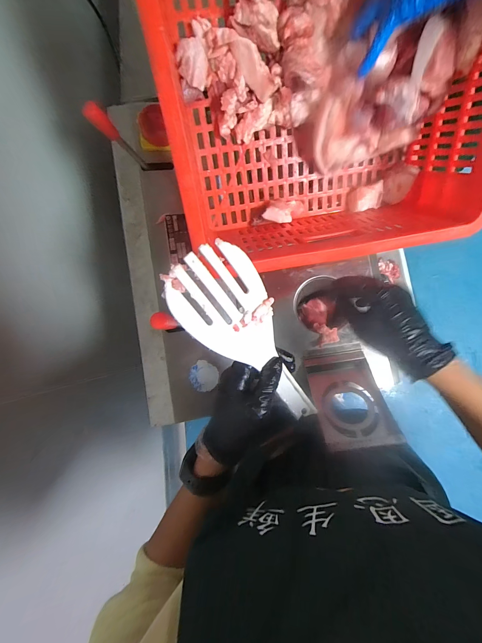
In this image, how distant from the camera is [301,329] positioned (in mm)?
525

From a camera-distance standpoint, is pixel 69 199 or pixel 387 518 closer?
pixel 387 518

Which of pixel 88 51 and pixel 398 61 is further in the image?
pixel 88 51

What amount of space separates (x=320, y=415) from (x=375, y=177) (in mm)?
431

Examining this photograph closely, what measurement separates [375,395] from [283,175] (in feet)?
1.33

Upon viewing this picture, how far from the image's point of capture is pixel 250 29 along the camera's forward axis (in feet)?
1.12

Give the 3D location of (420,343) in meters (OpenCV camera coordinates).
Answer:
(0.193, 0.024, 0.291)

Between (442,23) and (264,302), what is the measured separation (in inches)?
14.96

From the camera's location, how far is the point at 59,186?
0.61 meters

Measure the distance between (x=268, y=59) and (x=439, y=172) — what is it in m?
0.31

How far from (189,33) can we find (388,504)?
58.1 centimetres

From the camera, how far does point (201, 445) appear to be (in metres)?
0.30

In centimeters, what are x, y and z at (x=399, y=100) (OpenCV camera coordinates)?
(20.4, -28.5, 34.7)

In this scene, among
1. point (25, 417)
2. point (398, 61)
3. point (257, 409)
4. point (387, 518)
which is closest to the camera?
point (387, 518)

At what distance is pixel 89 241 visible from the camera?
684 millimetres

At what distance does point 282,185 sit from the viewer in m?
0.47

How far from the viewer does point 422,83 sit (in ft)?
1.12

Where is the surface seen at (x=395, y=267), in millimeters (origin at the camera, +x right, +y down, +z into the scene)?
(643, -225, 1118)

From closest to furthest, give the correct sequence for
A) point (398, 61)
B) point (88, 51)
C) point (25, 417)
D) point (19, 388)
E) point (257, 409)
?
point (257, 409)
point (398, 61)
point (19, 388)
point (25, 417)
point (88, 51)

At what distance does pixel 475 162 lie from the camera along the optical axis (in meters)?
0.36

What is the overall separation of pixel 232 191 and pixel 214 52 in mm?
173

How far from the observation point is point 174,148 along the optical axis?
0.937 ft

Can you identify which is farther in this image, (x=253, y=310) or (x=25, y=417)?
(x=25, y=417)
